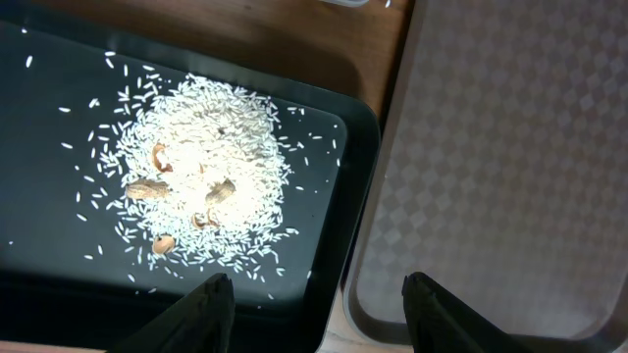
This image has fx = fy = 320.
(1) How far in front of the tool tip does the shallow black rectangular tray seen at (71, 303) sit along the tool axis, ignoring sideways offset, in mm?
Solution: Approximately 84 mm
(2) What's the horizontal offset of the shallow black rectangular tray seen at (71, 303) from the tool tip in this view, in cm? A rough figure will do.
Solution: 17 cm to the left
